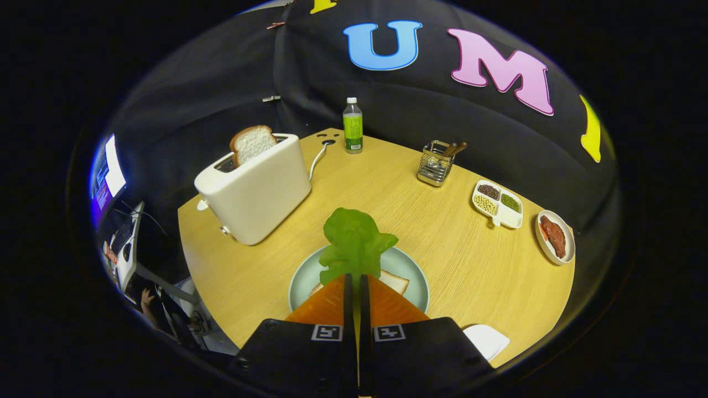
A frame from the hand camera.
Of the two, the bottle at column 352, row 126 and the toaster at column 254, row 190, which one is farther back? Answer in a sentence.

Depth comparison of the bottle at column 352, row 126 and the toaster at column 254, row 190: the farther is the bottle.

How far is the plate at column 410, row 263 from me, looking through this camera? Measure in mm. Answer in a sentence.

The plate at column 410, row 263 has a depth from the camera of 261 mm.

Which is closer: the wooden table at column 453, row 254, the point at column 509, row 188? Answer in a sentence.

Of the wooden table at column 453, row 254 and the point at column 509, row 188, the camera is closer to the wooden table at column 453, row 254.

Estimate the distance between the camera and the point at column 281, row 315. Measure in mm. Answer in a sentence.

The point at column 281, row 315 is at a depth of 218 mm.

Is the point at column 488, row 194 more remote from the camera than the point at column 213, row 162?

No.

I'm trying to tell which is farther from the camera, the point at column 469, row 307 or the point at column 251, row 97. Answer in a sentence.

Of the point at column 469, row 307 and the point at column 251, row 97, the more remote from the camera is the point at column 251, row 97.

